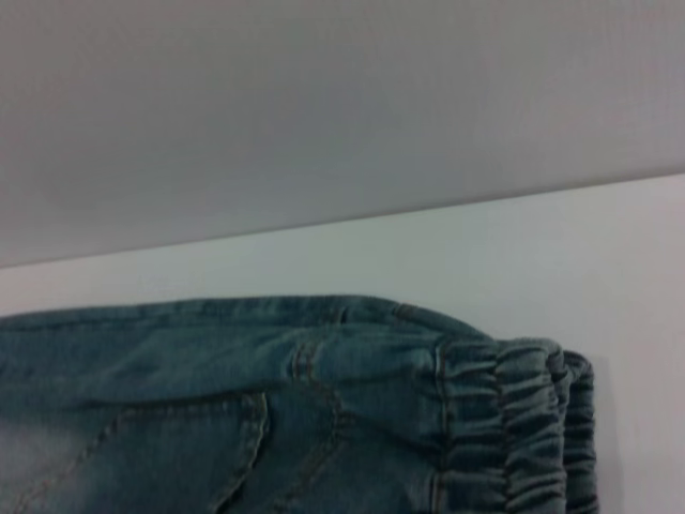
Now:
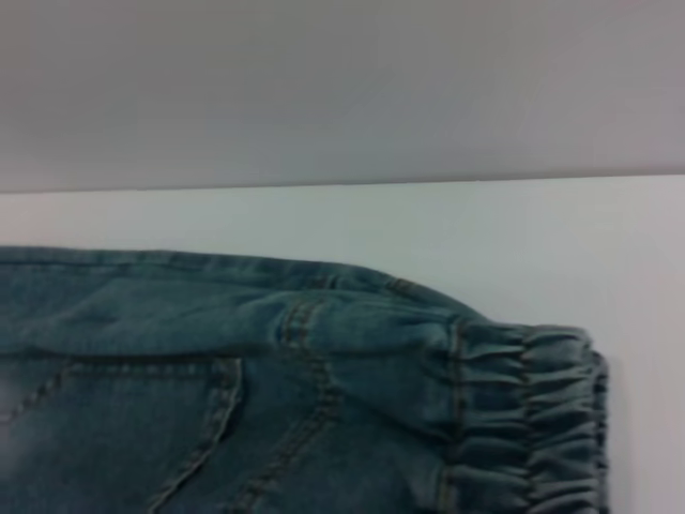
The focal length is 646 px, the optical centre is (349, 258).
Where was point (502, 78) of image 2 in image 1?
[476, 112]
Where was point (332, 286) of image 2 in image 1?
[343, 318]
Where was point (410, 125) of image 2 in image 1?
[401, 162]
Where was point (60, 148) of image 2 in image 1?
[100, 217]
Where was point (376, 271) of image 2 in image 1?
[382, 299]
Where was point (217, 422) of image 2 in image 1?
[250, 450]
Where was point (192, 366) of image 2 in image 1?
[225, 403]
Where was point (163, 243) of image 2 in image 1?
[195, 293]
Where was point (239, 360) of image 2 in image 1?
[263, 394]
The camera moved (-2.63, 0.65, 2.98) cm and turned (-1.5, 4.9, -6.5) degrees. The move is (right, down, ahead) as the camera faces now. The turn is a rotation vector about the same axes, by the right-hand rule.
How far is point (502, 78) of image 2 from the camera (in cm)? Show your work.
Same point in image 1: (476, 112)
Lens distortion: small
With the camera's turn undone = (476, 112) rotated by (1.5, -4.9, 6.5) degrees = (437, 108)
Parallax in x = 437 - 502 = -65 px
Pixels from centre = 437 - 349 = 88 px
Depth = (focal length * move right - pixels from centre * move ahead) / parallax = (646 * (-2.63) - 88 * 2.98) / (-65) = (-1698.98 - 262.24) / (-65) = -1961.22 / (-65) = 30.2 cm
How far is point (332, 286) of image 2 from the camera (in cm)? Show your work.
Same point in image 1: (343, 318)
Lens distortion: small
With the camera's turn undone = (343, 318) rotated by (1.5, -4.9, 6.5) degrees = (282, 297)
Parallax in x = 282 - 332 = -50 px
Pixels from centre = 282 - 349 = -67 px
Depth = (focal length * move right - pixels from centre * move ahead) / parallax = (646 * (-2.63) - (-67) * 2.98) / (-50) = (-1698.98 - (-199.66)) / (-50) = -1499.32 / (-50) = 30.0 cm
